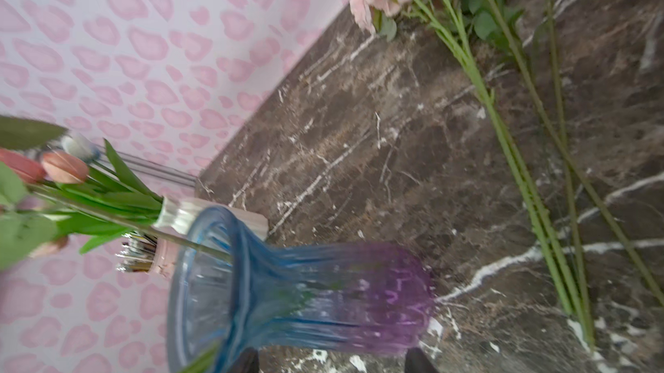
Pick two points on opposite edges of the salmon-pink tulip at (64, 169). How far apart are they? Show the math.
True size ~ 3.2 cm
Edge pixels: (62, 183), (67, 153)
Size in pixels = sqrt((67 - 62)**2 + (183 - 153)**2) = 30 px
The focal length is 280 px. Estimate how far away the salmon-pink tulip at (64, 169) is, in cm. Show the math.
Distance = focal length * true size / size in pixels = 280 * 3.2 / 30 = 29.9 cm
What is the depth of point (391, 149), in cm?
36.3
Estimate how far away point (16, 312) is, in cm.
59.3
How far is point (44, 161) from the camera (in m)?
0.30
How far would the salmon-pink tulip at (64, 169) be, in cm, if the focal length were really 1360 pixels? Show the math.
Distance = focal length * true size / size in pixels = 1360 * 3.2 / 30 = 145.1 cm
